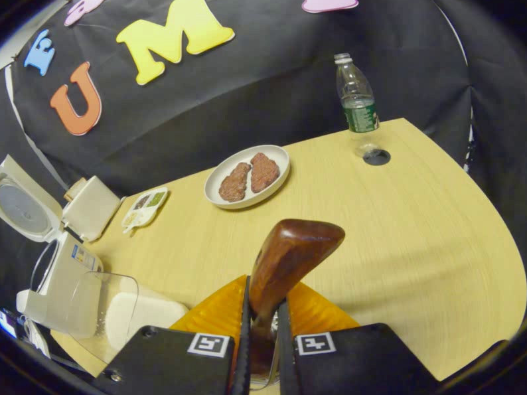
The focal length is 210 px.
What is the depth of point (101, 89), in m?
0.528
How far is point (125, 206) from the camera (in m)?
0.670
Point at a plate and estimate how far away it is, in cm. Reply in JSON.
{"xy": [275, 153], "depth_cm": 48.0}
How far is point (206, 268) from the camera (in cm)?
31.8
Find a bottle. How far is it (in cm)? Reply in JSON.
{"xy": [355, 93], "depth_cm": 29.5}
